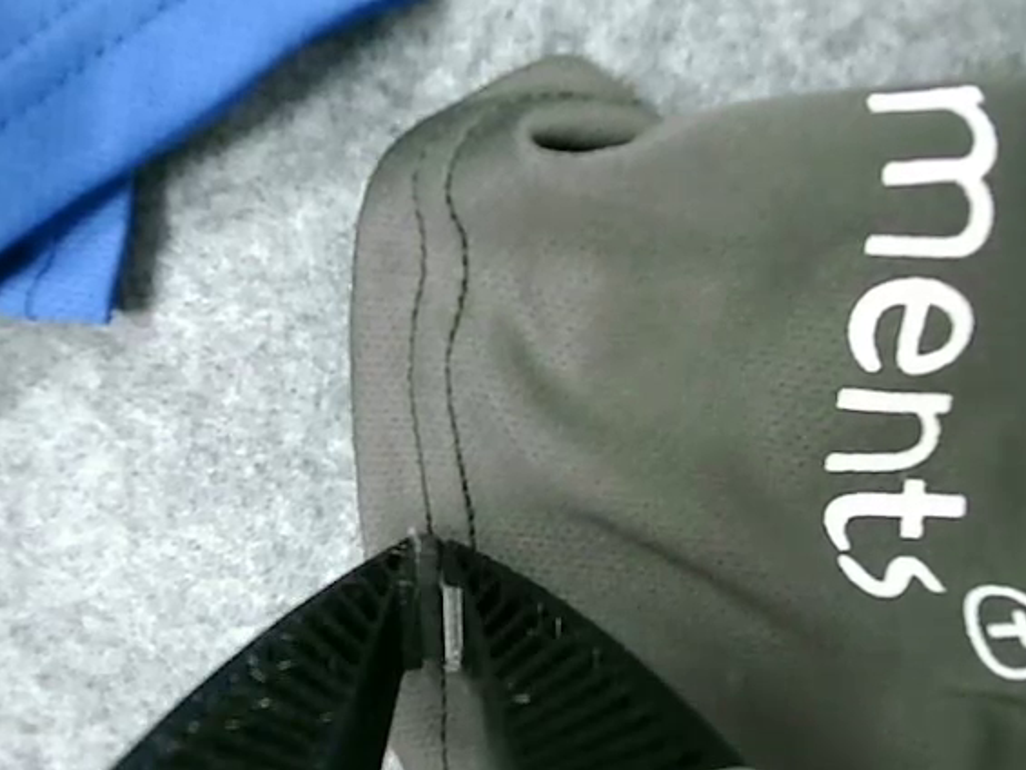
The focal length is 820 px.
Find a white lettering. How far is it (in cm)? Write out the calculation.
Pixel: (912, 295)
Edges: (911, 278), (911, 375)
Span in the image = 375 - 278 = 97 px
Physical span ≈ 1.6 cm
Distance = focal length × physical span / span in the image = 820 × 1.6 / 97 = 13.5 cm
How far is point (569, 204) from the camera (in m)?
0.138
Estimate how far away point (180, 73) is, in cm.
12.9
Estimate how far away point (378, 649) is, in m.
0.106
